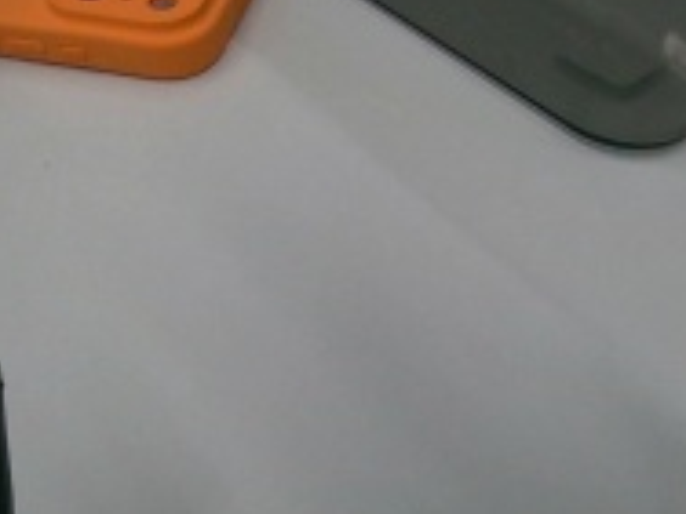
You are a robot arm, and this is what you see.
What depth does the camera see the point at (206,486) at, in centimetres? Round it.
14 centimetres

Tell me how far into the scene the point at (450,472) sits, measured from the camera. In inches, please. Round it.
6 inches

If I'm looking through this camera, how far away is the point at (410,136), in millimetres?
201 millimetres

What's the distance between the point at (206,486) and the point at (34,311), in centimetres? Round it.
6 centimetres

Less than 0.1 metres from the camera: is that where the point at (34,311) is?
no

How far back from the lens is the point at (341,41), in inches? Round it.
9 inches

